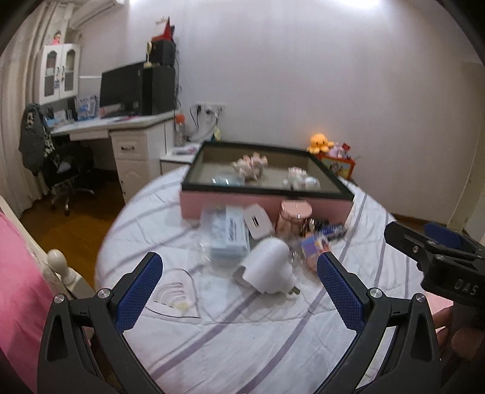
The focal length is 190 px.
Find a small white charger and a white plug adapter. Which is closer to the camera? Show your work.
Small white charger: at (258, 220), depth ≈ 22.6 cm
White plug adapter: at (268, 270), depth ≈ 16.1 cm
Comparison: 16.1 < 22.6
Closer to the camera: white plug adapter
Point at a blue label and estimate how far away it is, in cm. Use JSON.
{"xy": [226, 235], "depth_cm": 21.2}
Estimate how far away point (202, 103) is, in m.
1.339
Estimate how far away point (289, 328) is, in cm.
14.4
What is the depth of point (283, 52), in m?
1.045
